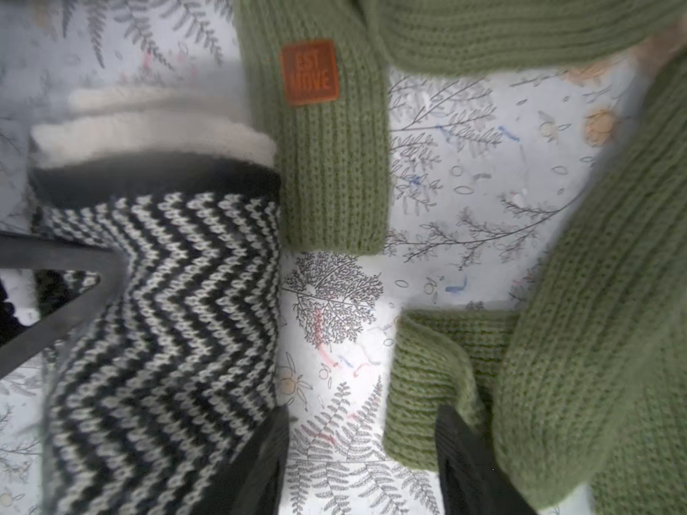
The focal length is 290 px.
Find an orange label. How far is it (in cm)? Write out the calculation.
Position in the image: (307, 59)
Edges: (283, 76), (336, 68)
Apparent span = sqrt((336 - 283)^2 + (76 - 68)^2) = 54 px
True span: about 3.1 cm
Depth = focal length * true span / apparent span = 290 * 3.1 / 54 = 16.6 cm
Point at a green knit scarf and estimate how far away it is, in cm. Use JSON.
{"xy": [544, 376], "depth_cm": 14.9}
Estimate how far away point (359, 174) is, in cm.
17.2
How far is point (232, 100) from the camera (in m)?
0.172
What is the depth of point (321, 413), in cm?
18.5
